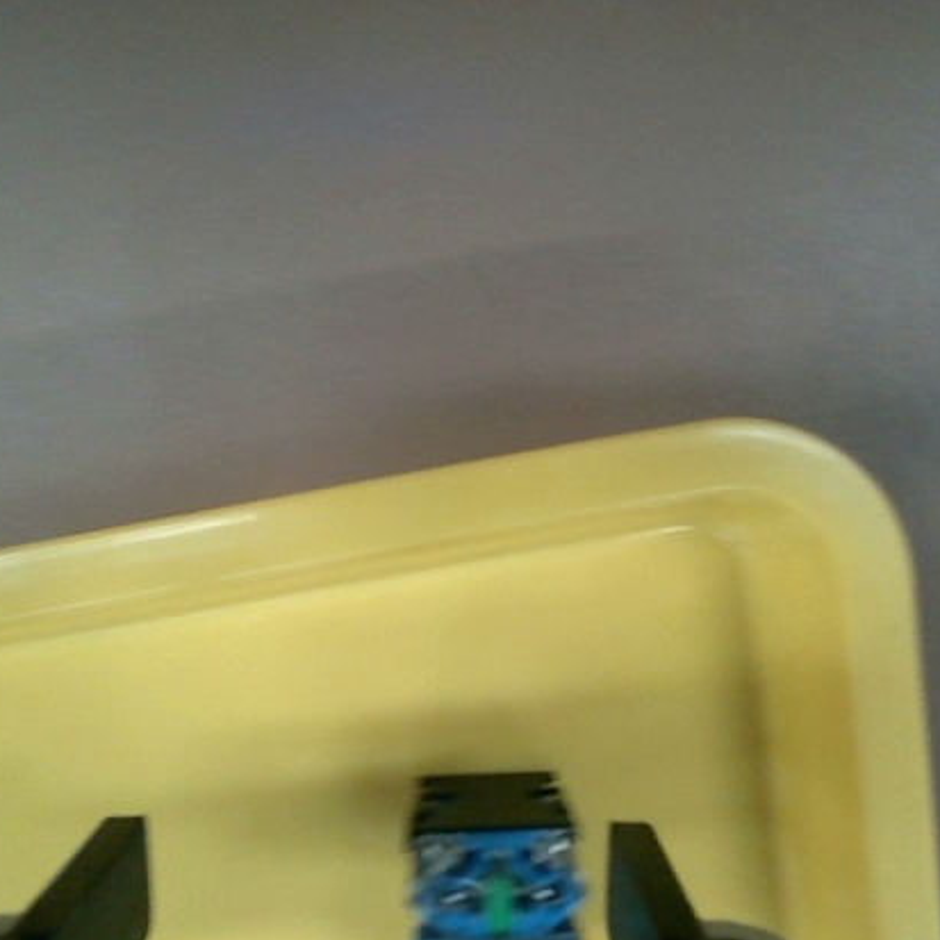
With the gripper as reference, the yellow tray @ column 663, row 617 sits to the right.
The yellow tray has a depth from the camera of 20.7 centimeters.
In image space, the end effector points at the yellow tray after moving up.
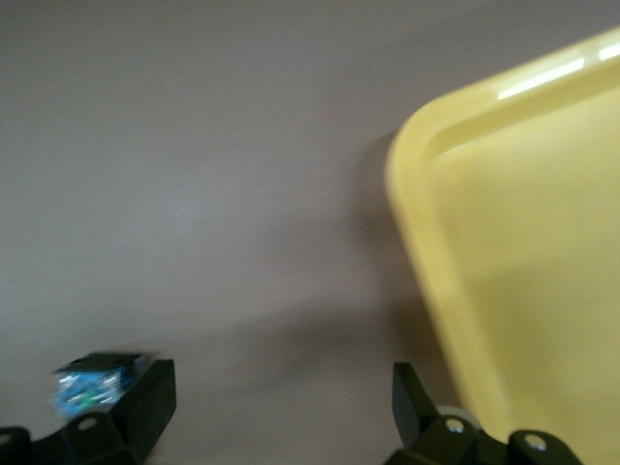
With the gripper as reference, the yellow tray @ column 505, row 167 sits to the right.
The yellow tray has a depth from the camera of 20.4 centimeters.
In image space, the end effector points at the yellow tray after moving up.
